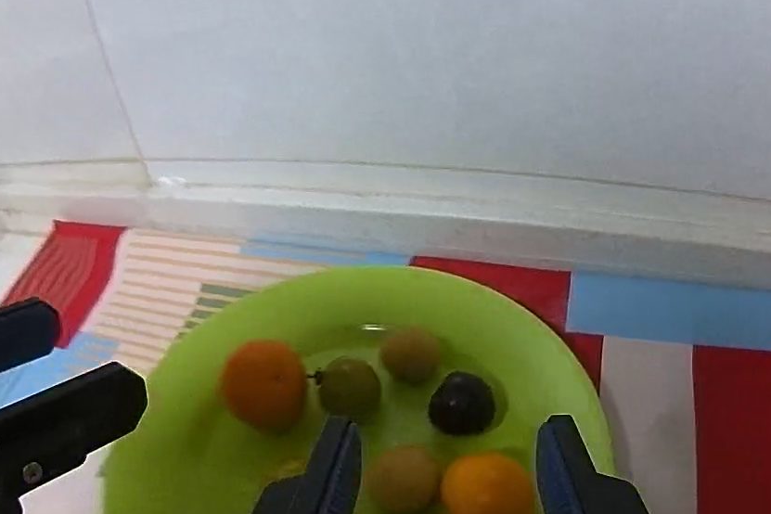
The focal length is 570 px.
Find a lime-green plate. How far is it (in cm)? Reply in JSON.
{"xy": [189, 471], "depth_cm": 22.8}
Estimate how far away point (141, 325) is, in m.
0.305
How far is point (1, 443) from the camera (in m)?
0.083
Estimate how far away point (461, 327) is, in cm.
27.1
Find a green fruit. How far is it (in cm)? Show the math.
Location: (349, 387)
Endpoints: (334, 360), (363, 418)
Size in pixels = sqrt((363 - 334)^2 + (418 - 360)^2) = 65 px
True size: about 2.8 cm
Distance from the camera = focal length * true size / size in pixels = 570 * 2.8 / 65 = 24.6 cm
